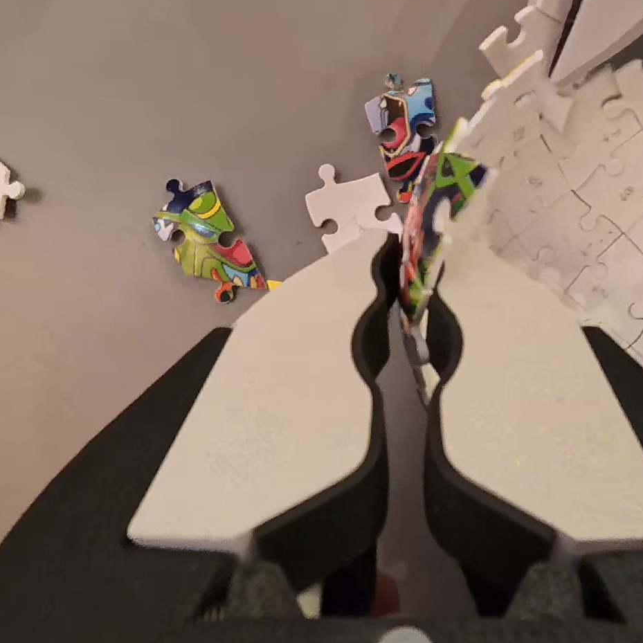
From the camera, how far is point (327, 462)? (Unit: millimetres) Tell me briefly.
The distance from the camera to point (327, 462) is 74 millimetres.
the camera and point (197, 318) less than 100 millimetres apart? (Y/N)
N
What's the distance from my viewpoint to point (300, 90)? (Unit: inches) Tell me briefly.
In camera coordinates, point (300, 90) has a depth of 7.6 inches.
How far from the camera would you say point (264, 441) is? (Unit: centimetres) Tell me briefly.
From where the picture was taken, point (264, 441) is about 7.8 centimetres away.
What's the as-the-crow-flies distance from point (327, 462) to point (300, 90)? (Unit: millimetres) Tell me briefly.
A string stretched from point (327, 462) to point (300, 90) would measure 156 millimetres.
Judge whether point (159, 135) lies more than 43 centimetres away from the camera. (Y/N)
N
